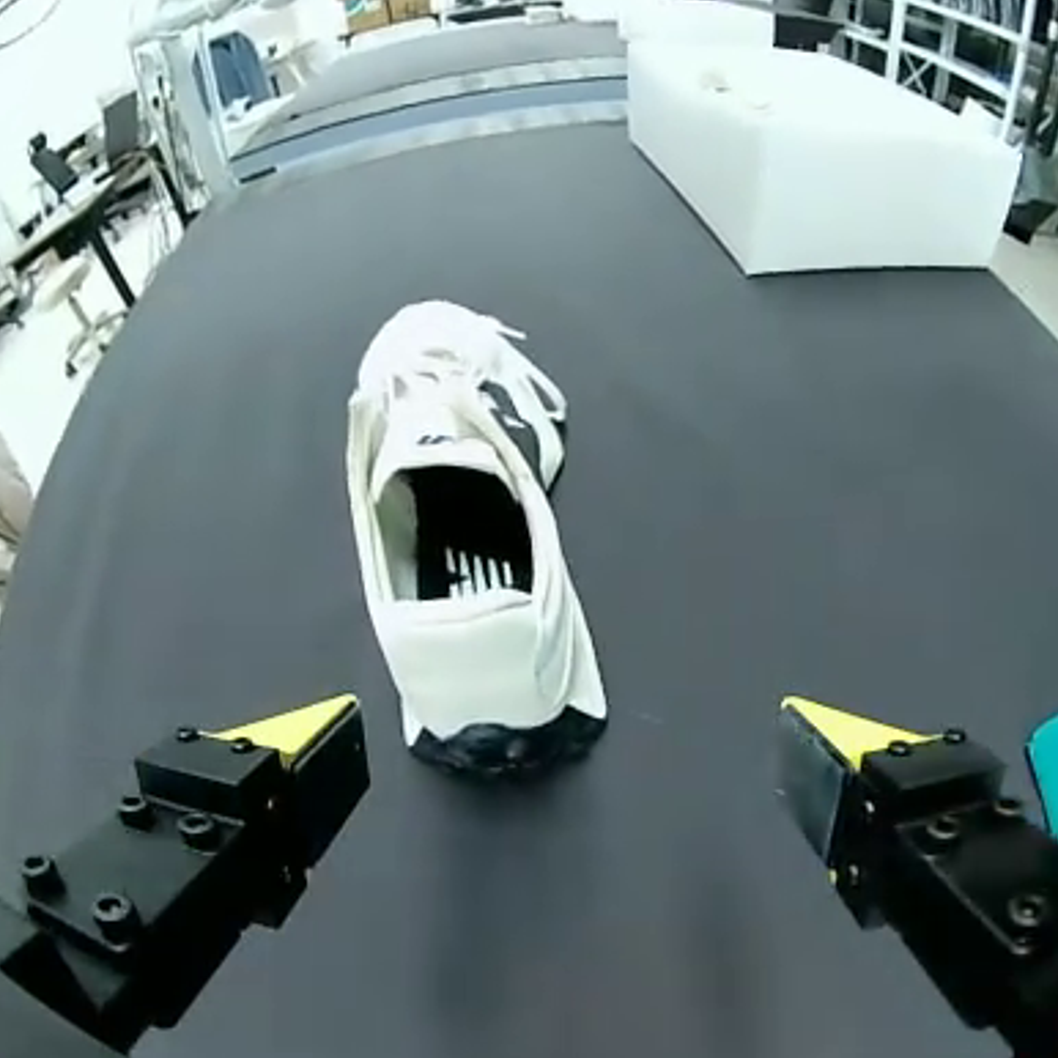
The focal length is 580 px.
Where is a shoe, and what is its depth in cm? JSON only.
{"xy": [456, 415], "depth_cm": 23.3}
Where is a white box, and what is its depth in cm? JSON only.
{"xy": [809, 160], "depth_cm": 35.8}
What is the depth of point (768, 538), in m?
0.30
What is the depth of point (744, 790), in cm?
22.2
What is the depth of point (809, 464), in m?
0.33
